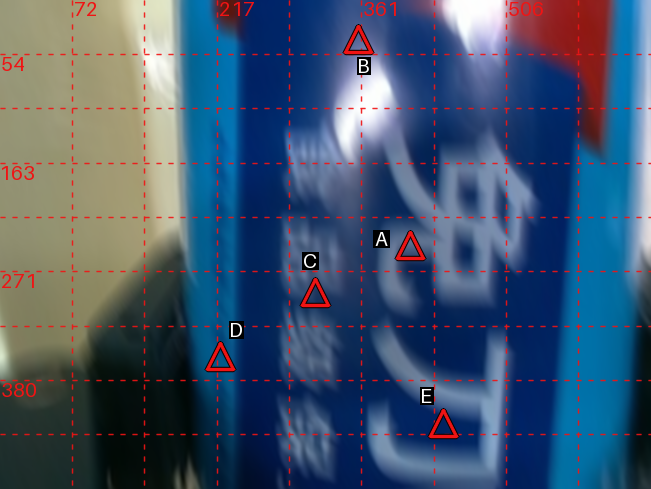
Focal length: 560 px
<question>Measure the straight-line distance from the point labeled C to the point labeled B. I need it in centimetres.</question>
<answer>Approx. 2.7cm</answer>
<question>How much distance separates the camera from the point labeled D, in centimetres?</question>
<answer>Approx. 6.7cm</answer>
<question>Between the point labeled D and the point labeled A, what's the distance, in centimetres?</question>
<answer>Approx. 2.7cm</answer>
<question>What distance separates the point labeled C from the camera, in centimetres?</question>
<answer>Approx. 6.1cm</answer>
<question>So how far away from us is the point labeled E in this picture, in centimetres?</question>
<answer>Approx. 6.2cm</answer>
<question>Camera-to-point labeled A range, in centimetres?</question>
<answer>Approx. 5.9cm</answer>
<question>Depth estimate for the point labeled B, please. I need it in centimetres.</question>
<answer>Approx. 5.6cm</answer>
